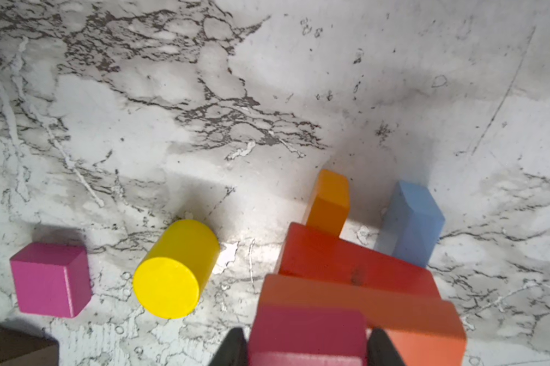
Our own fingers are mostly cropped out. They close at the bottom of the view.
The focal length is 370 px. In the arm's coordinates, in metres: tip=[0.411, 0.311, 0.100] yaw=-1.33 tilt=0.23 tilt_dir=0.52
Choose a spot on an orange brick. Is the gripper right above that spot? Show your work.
Orange brick: at (330, 201)
Going straight down, the gripper lands at: (305, 351)
Error right in the picture: about 0.006 m
Error up in the picture: about 0.016 m
Picture right, in the arm's axes = (cos(yaw), sin(yaw)) = (cos(-1.33), sin(-1.33)) = (0.238, -0.971)
Picture up, in the arm's axes = (-sin(yaw), cos(yaw)) = (0.971, 0.238)
Move = error right * picture right + error up * picture up = 0.006 * (0.238, -0.971) + 0.016 * (0.971, 0.238) = (0.017, -0.002) m
Goal = tip + move = (0.411, 0.311) + (0.017, -0.002) = (0.428, 0.309) m
Distance to move = sqrt(0.017^2 + (-0.002)^2) = 0.017 m
Lined up (within 0.02 m)? 0.017 < 0.02, so yes
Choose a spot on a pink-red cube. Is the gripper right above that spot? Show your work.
Pink-red cube: at (49, 269)
Going straight down, the gripper lands at: (305, 351)
Error right in the picture: about -0.129 m
Error up in the picture: about -0.027 m (measured parallel to the ground, though from here the point appears above the landing spot)
Picture right, in the arm's axes = (cos(yaw), sin(yaw)) = (cos(-1.33), sin(-1.33)) = (0.238, -0.971)
Picture up, in the arm's axes = (-sin(yaw), cos(yaw)) = (0.971, 0.238)
Move = error right * picture right + error up * picture up = -0.129 * (0.238, -0.971) + (-0.027) * (0.971, 0.238) = (-0.057, 0.119) m
Goal = tip + move = (0.411, 0.311) + (-0.057, 0.119) = (0.354, 0.430) m
Distance to move = sqrt((-0.057)^2 + 0.119^2) = 0.132 m
Lined up (within 0.02 m)? 0.132 >= 0.02, so no
